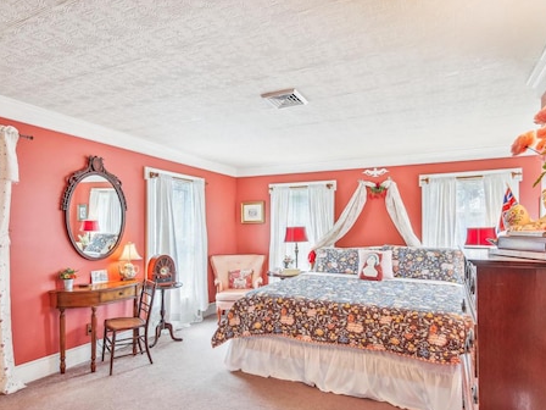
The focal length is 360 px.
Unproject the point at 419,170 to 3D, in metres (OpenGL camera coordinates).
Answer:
(2.20, 0.52, -5.36)

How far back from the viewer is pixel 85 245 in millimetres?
3845

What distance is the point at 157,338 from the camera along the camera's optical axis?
14.7ft

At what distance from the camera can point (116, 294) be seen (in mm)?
3719

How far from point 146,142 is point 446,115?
351 centimetres

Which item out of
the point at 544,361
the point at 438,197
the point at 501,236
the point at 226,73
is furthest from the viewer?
the point at 438,197

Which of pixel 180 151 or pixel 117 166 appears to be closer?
pixel 117 166

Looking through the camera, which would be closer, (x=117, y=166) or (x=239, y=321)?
(x=239, y=321)

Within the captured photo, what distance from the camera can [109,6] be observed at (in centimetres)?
183

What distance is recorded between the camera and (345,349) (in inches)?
123

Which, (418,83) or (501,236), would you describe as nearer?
(501,236)

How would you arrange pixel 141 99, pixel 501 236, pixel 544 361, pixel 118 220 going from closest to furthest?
pixel 544 361, pixel 501 236, pixel 141 99, pixel 118 220

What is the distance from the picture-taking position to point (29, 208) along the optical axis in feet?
10.9

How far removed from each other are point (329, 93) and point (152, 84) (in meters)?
1.43

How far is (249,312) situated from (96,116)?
8.21ft

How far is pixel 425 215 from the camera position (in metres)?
5.18

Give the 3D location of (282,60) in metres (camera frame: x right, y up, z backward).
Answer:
(0.06, 0.97, -2.40)

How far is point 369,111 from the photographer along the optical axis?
11.3ft

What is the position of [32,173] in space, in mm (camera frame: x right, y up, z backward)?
(-2293, 294, -3363)

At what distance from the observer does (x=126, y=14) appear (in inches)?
74.6

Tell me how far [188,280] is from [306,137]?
278cm

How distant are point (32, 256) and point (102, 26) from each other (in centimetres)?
239

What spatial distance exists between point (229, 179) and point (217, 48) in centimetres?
434
